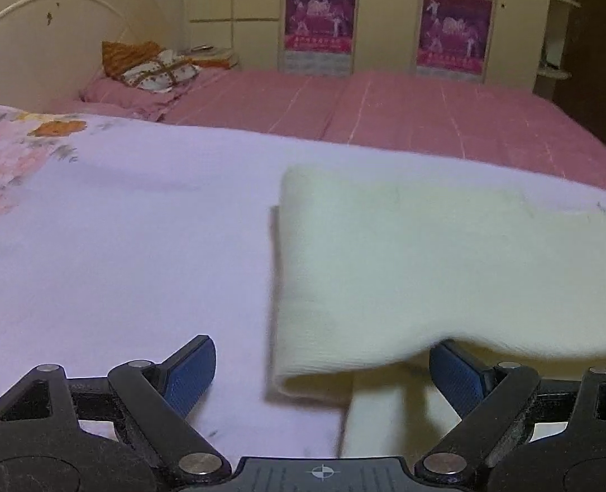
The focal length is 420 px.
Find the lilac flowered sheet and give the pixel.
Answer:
(72, 248)

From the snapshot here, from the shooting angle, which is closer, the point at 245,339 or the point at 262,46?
the point at 245,339

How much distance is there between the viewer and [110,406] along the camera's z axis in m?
0.09

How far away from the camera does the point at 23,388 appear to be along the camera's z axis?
0.08m

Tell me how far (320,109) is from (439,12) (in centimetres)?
118.8

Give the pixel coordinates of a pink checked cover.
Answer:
(406, 108)

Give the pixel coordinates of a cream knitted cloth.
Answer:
(434, 259)

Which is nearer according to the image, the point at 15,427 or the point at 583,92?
the point at 15,427

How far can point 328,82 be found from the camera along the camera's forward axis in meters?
1.65

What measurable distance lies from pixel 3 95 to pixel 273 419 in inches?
51.09

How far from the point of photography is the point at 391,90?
4.665ft

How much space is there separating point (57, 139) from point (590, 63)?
3.13 meters

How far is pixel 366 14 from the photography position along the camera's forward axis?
1.98 m

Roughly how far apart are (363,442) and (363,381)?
2.3 cm

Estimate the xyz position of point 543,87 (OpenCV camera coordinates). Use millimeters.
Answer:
(1633, -1086, 2378)

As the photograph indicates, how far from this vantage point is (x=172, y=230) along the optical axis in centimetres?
23.5

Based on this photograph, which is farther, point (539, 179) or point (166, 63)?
point (166, 63)

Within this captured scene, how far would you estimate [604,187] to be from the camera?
2.951 ft

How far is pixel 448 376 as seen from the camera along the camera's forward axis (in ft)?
0.39

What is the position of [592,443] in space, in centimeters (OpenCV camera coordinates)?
(5.2, 3.6, 5.6)
